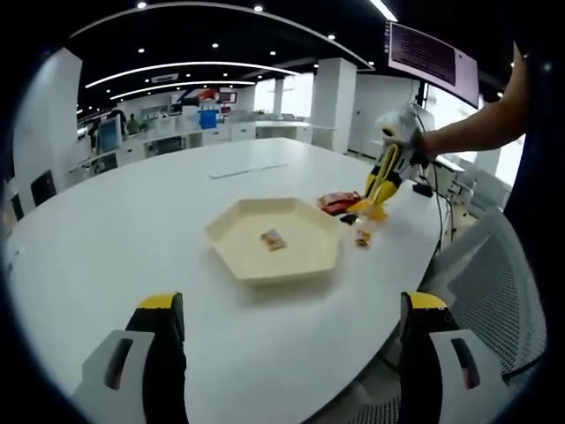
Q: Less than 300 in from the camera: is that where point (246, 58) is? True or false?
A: true
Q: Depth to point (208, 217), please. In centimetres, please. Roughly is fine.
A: about 35 cm
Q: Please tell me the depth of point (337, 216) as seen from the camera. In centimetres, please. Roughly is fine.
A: about 39 cm
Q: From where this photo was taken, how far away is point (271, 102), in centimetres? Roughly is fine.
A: about 561 cm
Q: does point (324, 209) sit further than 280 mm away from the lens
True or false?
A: true
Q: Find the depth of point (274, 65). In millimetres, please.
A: about 4446 mm
